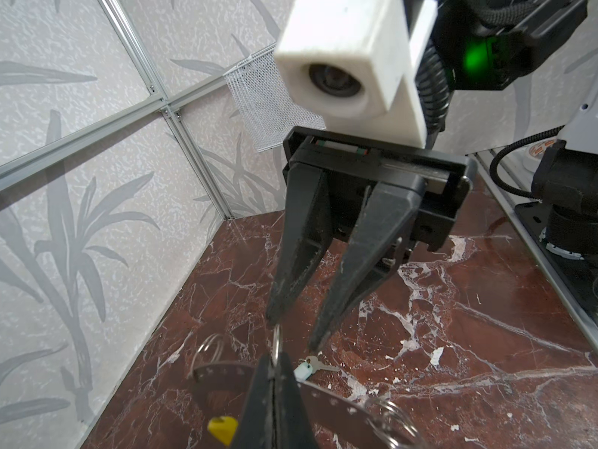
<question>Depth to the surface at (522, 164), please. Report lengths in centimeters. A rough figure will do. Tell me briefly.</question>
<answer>In this image, the depth of the surface at (522, 164) is roughly 56 centimeters.</answer>
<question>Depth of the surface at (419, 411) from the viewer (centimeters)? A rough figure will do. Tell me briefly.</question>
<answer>The surface at (419, 411) lies at roughly 31 centimeters from the camera.</answer>
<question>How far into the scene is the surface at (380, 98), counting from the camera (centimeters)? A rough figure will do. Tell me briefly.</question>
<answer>The distance from the camera to the surface at (380, 98) is 8 centimeters.</answer>
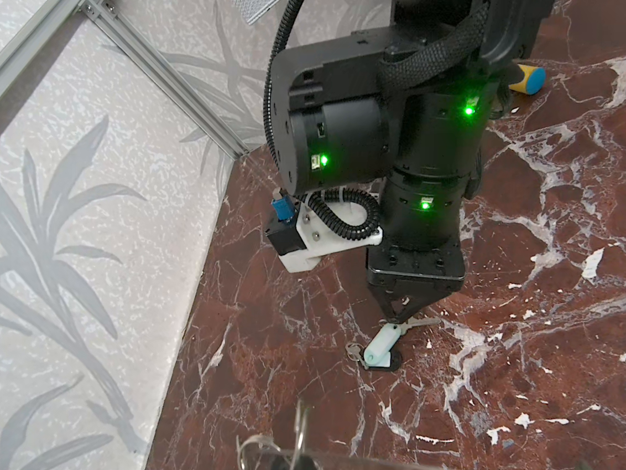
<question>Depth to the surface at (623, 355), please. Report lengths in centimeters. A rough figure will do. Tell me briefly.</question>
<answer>In this image, the depth of the surface at (623, 355) is roughly 27 centimeters.</answer>
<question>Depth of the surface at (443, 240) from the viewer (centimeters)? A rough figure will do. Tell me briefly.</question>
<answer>The surface at (443, 240) lies at roughly 27 centimeters from the camera.</answer>
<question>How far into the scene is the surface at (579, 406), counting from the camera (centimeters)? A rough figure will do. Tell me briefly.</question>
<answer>The distance from the camera to the surface at (579, 406) is 27 centimeters.</answer>
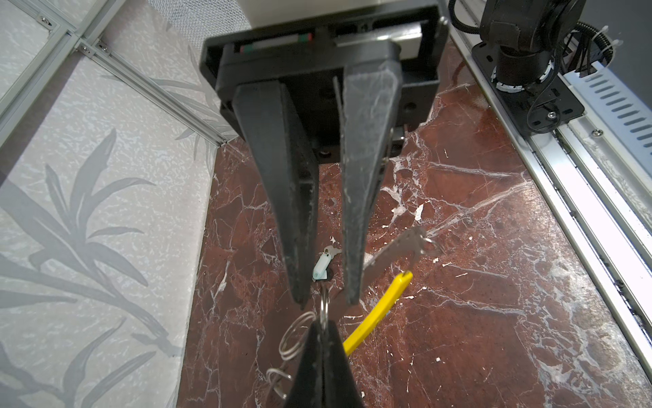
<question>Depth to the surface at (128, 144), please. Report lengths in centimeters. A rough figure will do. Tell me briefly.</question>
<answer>In this image, the depth of the surface at (128, 144) is roughly 58 centimeters.</answer>
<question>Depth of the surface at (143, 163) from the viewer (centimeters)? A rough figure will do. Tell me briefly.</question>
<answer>The surface at (143, 163) lies at roughly 60 centimeters from the camera.</answer>
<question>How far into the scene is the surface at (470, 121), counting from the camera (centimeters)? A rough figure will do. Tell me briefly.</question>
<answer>The distance from the camera to the surface at (470, 121) is 38 centimeters.</answer>
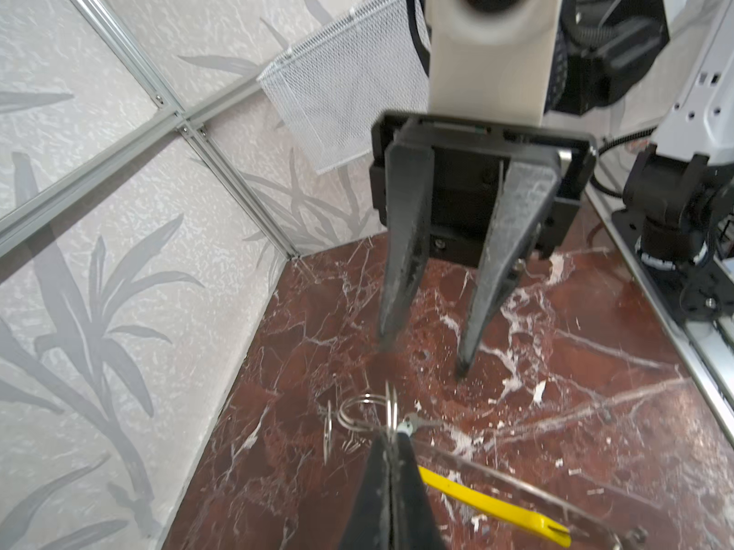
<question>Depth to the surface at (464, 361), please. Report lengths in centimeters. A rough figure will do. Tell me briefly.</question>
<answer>In this image, the depth of the surface at (464, 361) is roughly 10 centimeters.</answer>
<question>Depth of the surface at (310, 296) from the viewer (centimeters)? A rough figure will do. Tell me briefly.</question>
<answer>The surface at (310, 296) lies at roughly 71 centimeters from the camera.</answer>
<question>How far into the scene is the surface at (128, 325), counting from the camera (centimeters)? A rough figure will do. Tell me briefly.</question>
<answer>The distance from the camera to the surface at (128, 325) is 55 centimeters.</answer>
